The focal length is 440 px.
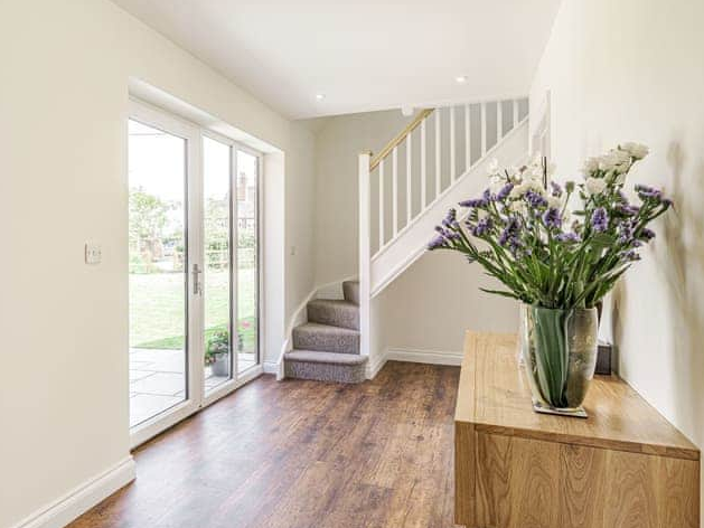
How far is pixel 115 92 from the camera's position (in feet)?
7.53

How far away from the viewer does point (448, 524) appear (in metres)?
1.97

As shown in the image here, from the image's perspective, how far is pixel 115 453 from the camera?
2.32m

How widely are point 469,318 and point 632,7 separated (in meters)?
3.75

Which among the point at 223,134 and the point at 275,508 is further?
the point at 223,134

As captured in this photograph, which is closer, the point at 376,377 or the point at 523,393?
the point at 523,393

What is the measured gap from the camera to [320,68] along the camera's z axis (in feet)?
10.3

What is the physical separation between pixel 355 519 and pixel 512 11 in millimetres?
2689

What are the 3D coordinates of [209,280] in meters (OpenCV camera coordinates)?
(-1.13, 0.13, 3.52)

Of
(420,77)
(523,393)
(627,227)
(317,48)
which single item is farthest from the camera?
(420,77)

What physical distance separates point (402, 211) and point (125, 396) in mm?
3388

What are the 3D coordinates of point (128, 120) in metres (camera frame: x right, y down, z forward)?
(-1.23, -0.79, 2.44)

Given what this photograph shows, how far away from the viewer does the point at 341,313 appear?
4.59 metres

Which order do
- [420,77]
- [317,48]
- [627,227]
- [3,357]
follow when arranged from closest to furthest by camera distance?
1. [627,227]
2. [3,357]
3. [317,48]
4. [420,77]

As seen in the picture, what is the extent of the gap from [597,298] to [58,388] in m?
2.19

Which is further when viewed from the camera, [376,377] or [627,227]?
[376,377]

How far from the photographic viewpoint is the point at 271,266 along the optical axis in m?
4.37

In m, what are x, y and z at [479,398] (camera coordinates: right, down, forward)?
(0.35, 0.37, 1.20)

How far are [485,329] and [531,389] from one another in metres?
3.69

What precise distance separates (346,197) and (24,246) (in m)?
3.62

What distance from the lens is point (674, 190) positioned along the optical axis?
104 cm

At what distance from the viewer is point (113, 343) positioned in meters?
2.33

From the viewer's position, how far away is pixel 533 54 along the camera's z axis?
9.54 feet
